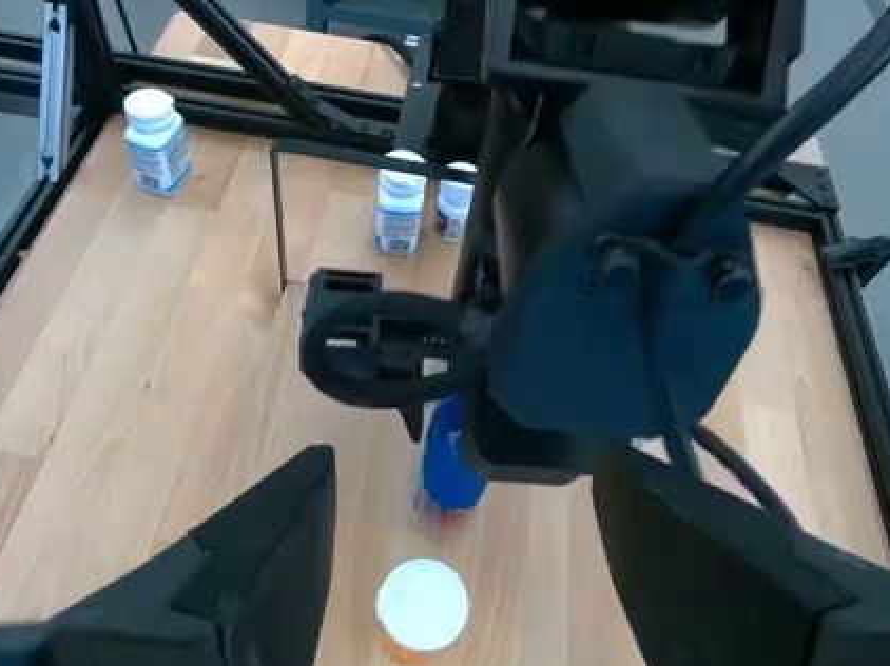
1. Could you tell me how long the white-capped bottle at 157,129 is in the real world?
Approximately 90 mm.
